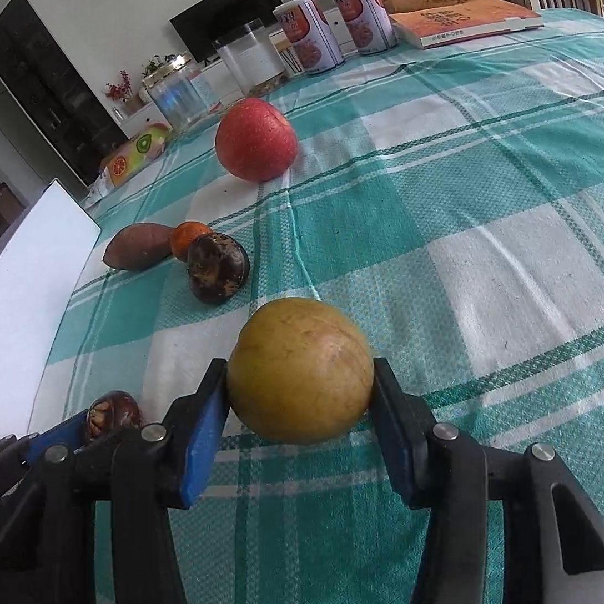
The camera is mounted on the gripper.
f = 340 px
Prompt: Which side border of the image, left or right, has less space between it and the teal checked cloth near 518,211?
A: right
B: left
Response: A

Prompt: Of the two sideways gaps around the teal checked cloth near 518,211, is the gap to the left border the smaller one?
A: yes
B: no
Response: B

